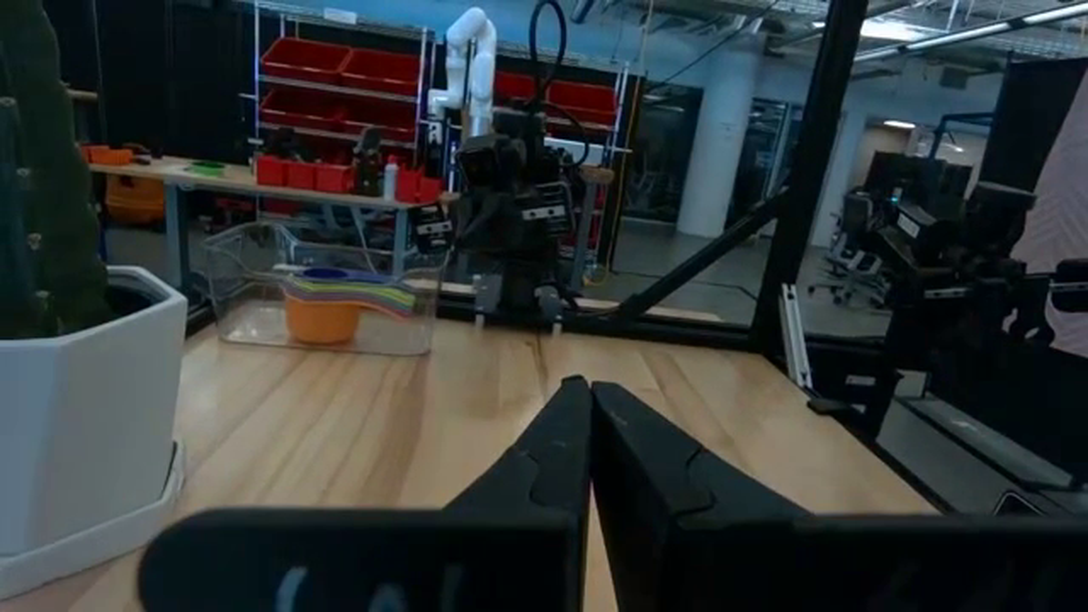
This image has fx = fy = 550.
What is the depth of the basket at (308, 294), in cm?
59.4
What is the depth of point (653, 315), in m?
0.86
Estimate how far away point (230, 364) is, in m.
0.55
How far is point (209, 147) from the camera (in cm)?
374.7
